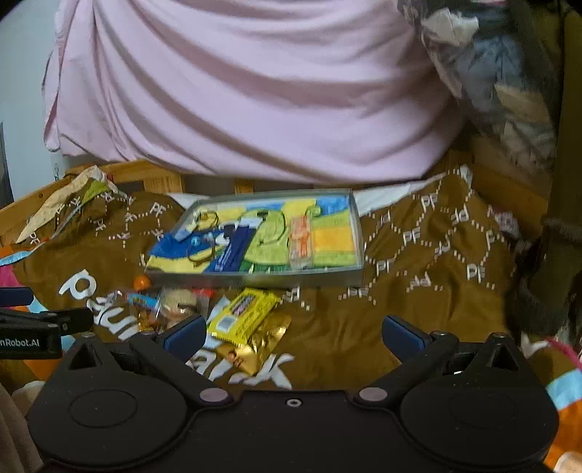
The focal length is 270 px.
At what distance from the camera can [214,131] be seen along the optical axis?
0.534 m

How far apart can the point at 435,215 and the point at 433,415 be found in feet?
1.420

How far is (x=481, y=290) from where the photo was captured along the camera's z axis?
0.935 ft

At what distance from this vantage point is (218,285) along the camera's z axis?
0.398m

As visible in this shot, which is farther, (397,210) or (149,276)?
(397,210)

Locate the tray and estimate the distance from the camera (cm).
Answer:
(255, 279), 38.3 cm

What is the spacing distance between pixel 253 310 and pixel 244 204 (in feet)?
1.028

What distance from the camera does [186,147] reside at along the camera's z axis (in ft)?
1.836

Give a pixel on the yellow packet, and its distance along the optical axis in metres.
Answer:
(243,315), 0.331 metres

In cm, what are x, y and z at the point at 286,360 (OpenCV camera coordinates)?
(-0.8, 11.3, 26.8)

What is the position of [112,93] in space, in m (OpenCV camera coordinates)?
(-0.502, -0.436, 0.529)

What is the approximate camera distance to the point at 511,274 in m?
0.289

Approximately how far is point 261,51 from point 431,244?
53.9 centimetres

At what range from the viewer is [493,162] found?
45.1 cm

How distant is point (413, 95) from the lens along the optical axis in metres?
0.514

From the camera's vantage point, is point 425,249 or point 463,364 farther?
point 425,249

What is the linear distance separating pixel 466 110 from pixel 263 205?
0.474 metres

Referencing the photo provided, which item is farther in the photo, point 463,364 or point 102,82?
point 102,82

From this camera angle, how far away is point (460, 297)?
0.957 ft
